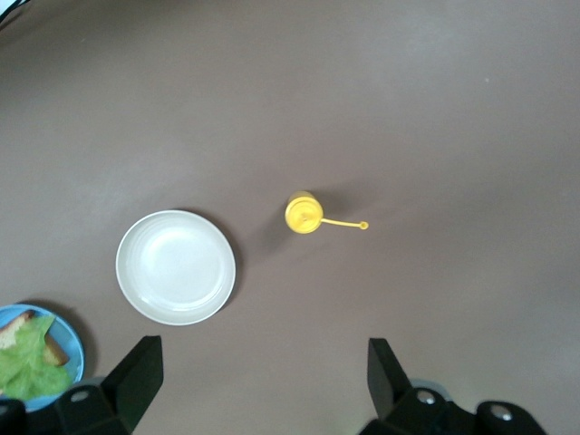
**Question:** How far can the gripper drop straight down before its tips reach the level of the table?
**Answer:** About 433 mm

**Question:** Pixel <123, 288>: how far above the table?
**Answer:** About 28 mm

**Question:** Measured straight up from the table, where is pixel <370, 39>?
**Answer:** About 0 mm

